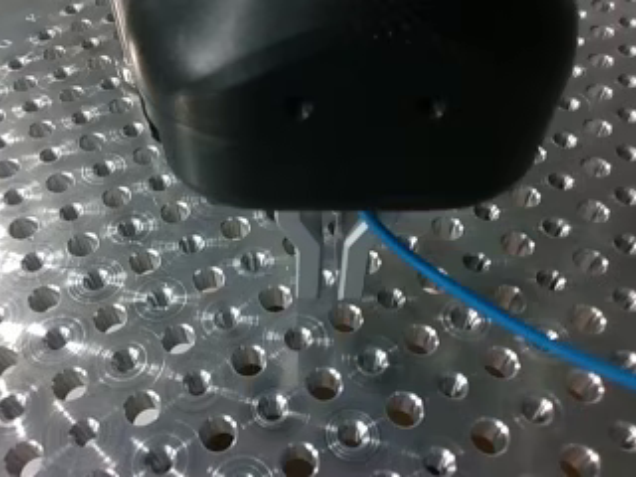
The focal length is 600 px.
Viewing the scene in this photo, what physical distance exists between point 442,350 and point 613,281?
0.055 meters

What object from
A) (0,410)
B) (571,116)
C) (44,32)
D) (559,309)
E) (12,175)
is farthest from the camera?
(44,32)

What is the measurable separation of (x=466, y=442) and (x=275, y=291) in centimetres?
6.3

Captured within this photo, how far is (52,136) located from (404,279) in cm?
13.0

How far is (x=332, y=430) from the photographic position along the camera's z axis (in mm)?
143

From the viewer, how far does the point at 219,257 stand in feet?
0.575

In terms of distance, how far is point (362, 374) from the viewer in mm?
153

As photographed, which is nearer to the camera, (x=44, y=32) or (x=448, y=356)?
(x=448, y=356)

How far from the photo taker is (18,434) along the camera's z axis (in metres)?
0.140

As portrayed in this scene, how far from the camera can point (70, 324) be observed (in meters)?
0.160

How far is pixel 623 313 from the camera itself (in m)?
0.167

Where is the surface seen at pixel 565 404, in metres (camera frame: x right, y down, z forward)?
(0.060, 0.040, 0.150)

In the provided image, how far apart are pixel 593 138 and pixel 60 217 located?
0.578 ft

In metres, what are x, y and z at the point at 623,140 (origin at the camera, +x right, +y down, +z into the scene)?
(0.102, -0.033, 0.210)

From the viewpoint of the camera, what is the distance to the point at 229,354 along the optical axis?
156 millimetres

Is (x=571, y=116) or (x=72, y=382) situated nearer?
(x=72, y=382)

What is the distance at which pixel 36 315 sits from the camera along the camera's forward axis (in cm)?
16.1

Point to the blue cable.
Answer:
(511,322)
